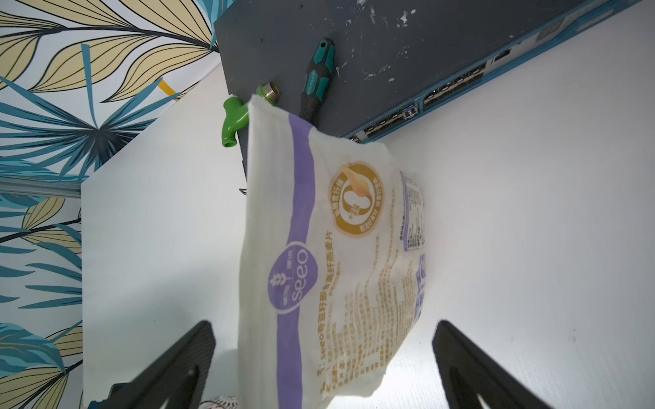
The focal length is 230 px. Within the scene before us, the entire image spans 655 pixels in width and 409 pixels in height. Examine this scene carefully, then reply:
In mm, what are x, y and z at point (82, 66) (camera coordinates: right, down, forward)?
(-419, -220, 402)

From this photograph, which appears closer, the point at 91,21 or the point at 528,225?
the point at 528,225

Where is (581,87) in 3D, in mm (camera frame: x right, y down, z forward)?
(233, -95, 206)

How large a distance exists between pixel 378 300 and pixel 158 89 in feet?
1.884

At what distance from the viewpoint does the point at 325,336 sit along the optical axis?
0.412ft

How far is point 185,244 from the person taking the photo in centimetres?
43.6

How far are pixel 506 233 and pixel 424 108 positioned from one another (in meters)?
0.145

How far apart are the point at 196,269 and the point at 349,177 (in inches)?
15.39

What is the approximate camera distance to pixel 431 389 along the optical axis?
236 millimetres

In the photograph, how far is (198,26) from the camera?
39.6cm

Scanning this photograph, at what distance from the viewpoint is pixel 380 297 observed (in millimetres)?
158

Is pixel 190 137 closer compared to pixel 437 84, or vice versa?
pixel 437 84

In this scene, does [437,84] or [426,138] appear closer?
[437,84]

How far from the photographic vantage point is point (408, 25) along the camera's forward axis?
0.238 m

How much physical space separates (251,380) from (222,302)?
0.325m

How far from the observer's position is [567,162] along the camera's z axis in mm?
206

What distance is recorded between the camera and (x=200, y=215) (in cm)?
42.4

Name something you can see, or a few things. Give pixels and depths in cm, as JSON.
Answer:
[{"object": "bag", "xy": [337, 248], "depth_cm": 12.9}]
